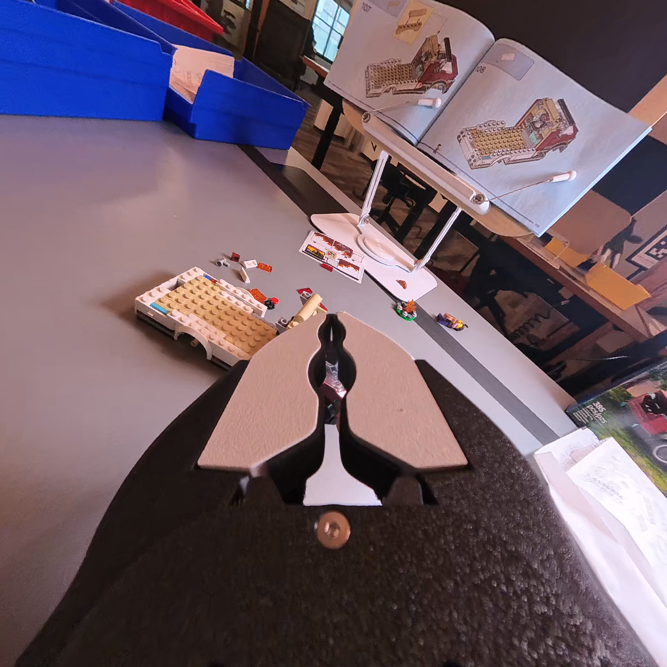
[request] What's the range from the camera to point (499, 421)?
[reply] It's roughly 328 mm from the lens.
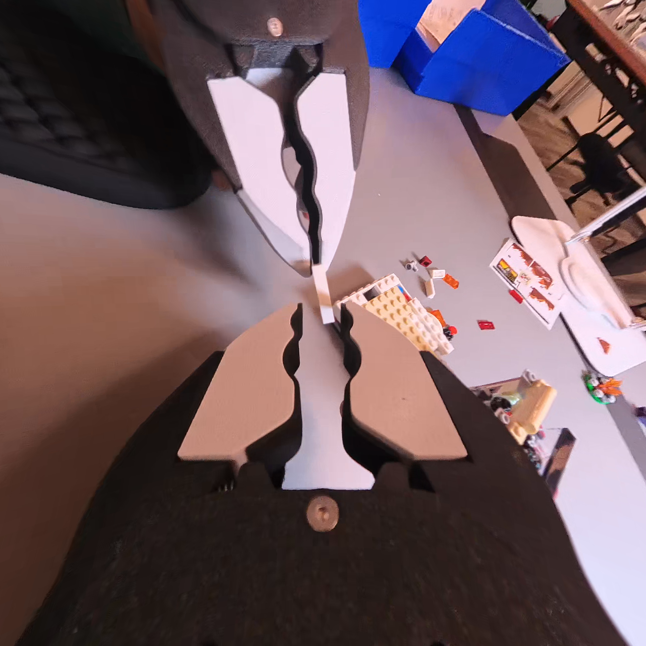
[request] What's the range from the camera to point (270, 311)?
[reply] It's roughly 183 mm from the lens.
